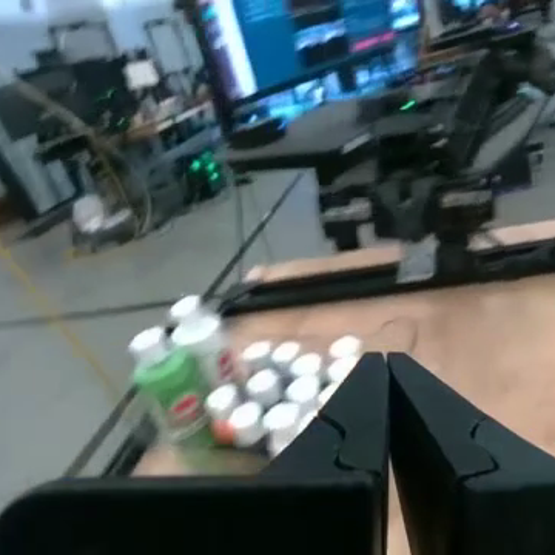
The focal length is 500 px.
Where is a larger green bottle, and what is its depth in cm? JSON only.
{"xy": [168, 378], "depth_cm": 43.4}
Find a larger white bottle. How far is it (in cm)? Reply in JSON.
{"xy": [199, 333], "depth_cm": 47.8}
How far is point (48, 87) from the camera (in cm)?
379.0
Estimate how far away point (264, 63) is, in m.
1.172
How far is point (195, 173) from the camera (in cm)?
446.3
